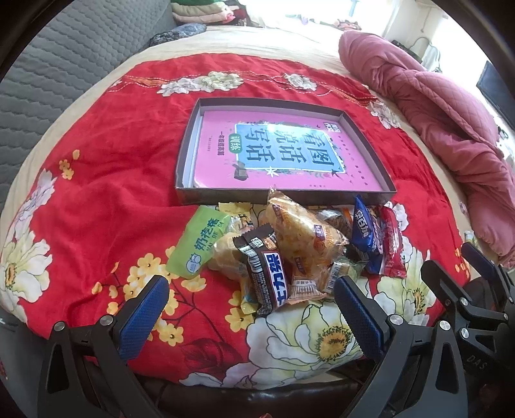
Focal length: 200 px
camera to the brown chocolate bar distance pls
Round it. Don't use digits.
sixteen centimetres

How long is the green pack at column 196, row 244, measured along its longest visible side? Round it. Don't use digits.
eight centimetres

What depth does the camera see the red candy stick at? Round it. Don't use digits.
twenty-one centimetres

What's the z-distance of the green pack at column 196, row 244 from the camera? Round it. Don't use digits.
nineteen centimetres

